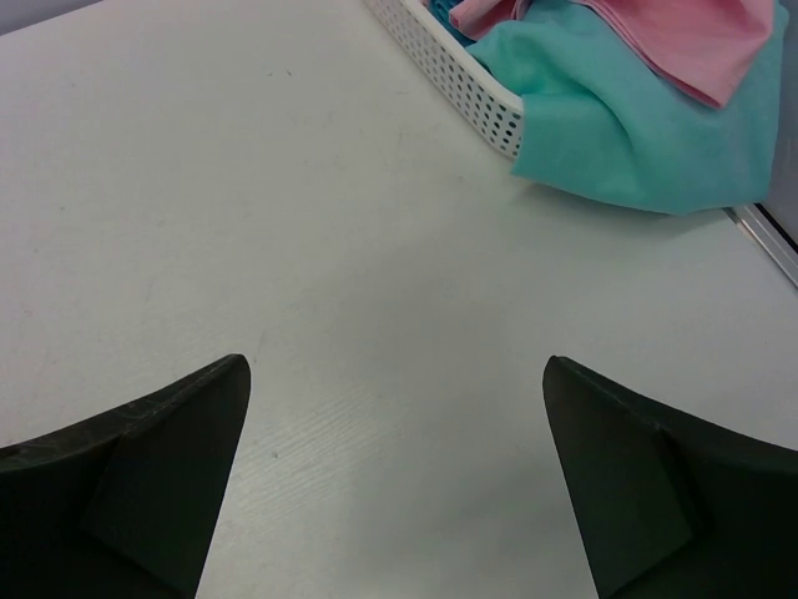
Should a rope on the teal shirt at pixel 624,119 be pulled leftwards to centre it in the frame?

yes

Measured horizontally, which side edge of the photo is a shorter distance from the pink shirt at pixel 673,31: right or left?

right

